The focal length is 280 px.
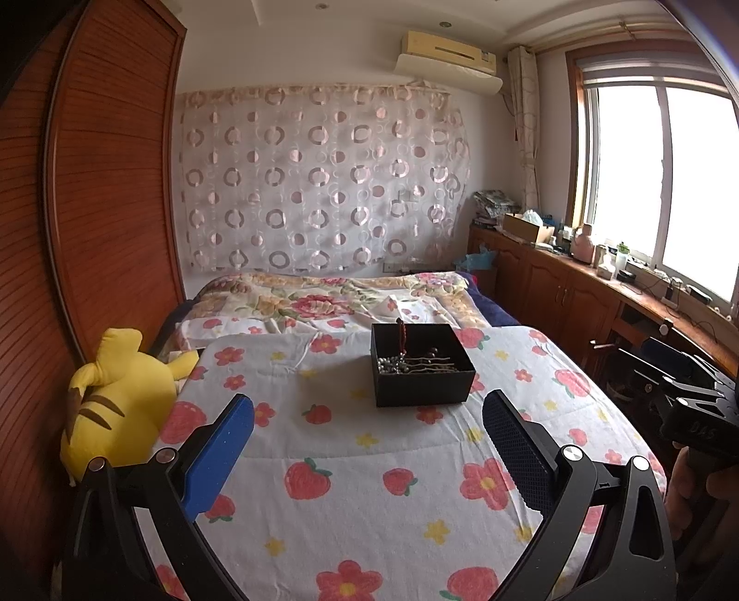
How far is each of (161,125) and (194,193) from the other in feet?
3.521

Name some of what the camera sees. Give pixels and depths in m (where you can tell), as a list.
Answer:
- bed [350, 508]: 0.229 m
- red bead string [403, 334]
- black jewelry box [421, 370]
- yellow plush toy [118, 407]

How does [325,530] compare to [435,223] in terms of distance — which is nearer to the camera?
[325,530]

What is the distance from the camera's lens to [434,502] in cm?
23.6

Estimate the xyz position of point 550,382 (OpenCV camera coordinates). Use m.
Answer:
(0.307, 0.114, 0.401)

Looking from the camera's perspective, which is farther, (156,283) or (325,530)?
(156,283)

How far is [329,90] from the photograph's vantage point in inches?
62.33

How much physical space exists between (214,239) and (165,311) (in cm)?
112.6

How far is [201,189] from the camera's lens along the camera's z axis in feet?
5.612

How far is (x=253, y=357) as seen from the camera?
0.442 metres

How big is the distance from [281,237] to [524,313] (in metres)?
1.818

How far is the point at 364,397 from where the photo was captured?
0.376m

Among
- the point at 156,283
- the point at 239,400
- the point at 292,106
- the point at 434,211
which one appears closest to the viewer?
the point at 239,400

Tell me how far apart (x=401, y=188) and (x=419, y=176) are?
17.6 centimetres

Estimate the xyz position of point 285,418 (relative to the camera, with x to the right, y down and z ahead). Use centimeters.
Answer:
(-10.6, 13.1, 33.3)

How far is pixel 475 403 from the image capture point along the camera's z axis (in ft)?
1.198

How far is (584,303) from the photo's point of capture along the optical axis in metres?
1.197

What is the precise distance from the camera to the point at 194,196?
5.632 feet
